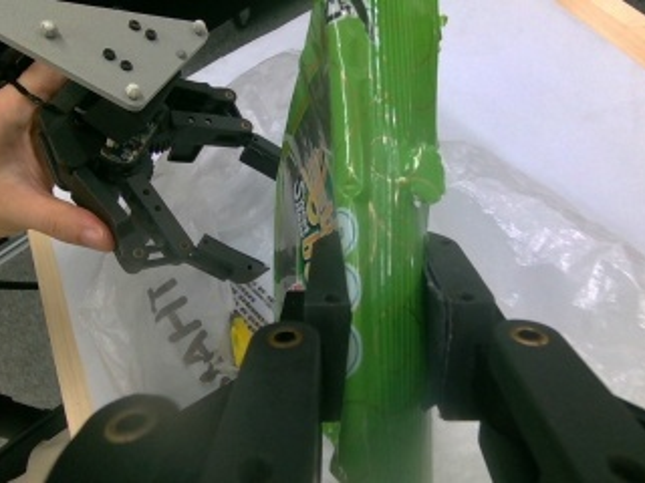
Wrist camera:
How far are the surface at <333, 43> and the surface at <107, 91> from each other, in m?
Around 0.14 m, point to point.

camera distance: the surface at <275, 83> less than the surface at <541, 115>?
No.

Compute the depth of the surface at <508, 143> in camera coordinates. [m]
The camera is 0.33 m from the surface at <508, 143>.

What distance separates the surface at <492, 123> from the camera, in m?
Maybe 0.34 m.

Does the surface at <512, 252> lie beyond 0.1 m of the camera?
Yes.

Which one is more in the foreground, the surface at <107, 91> or the surface at <333, 43>?
Going with the surface at <333, 43>.

